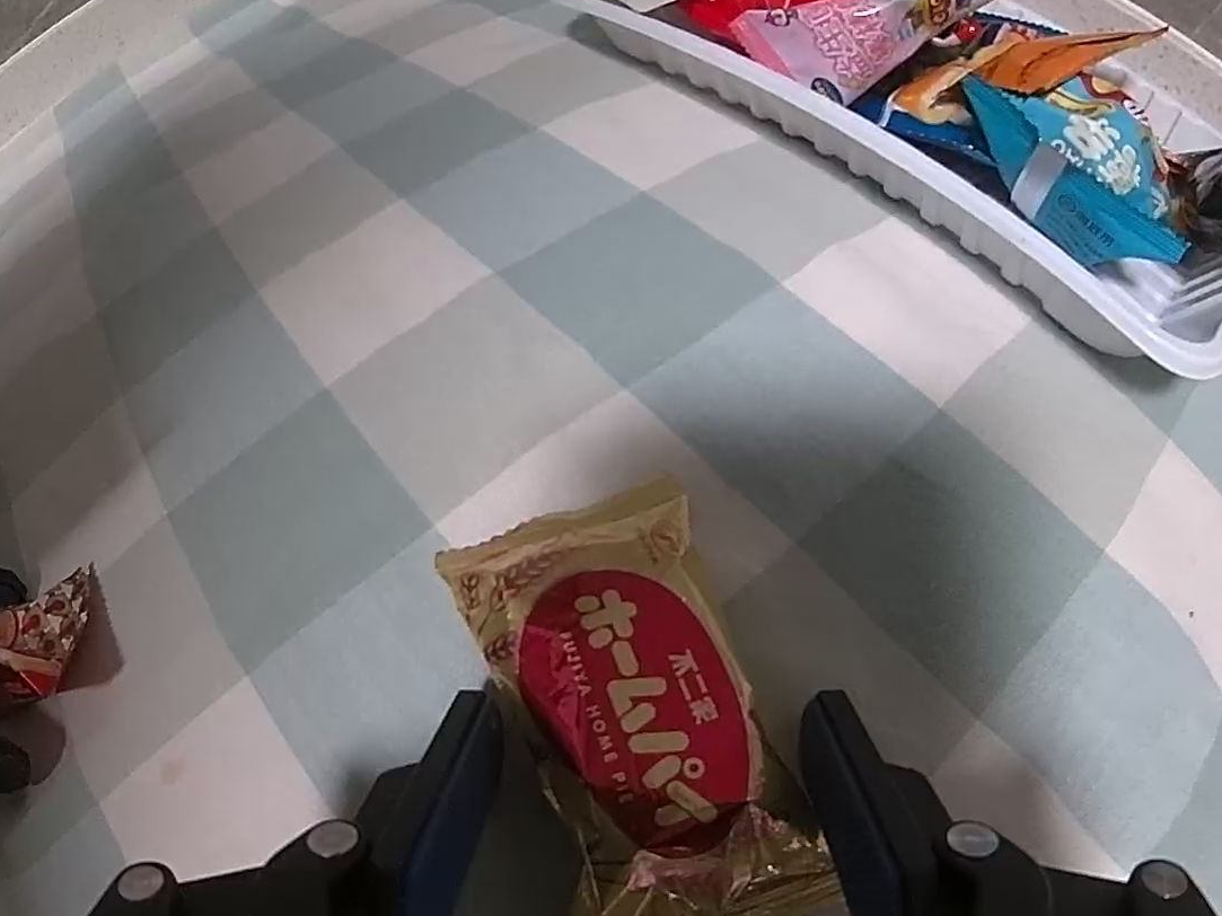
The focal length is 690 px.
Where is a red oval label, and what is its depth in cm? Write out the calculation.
Pixel: (618, 663)
Edges: (555, 582), (728, 819)
Apparent size = sqrt((728 - 555)**2 + (819 - 582)**2) = 293 px
Actual size ~ 4.7 cm
Depth = focal length * actual size / apparent size = 690 * 4.7 / 293 = 11.1 cm
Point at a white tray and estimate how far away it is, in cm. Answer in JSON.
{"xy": [1183, 317], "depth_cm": 15.4}
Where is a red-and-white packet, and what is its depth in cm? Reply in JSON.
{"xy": [837, 62], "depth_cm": 17.7}
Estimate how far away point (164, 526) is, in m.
0.140
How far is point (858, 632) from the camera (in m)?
0.129
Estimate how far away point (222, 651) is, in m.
0.127
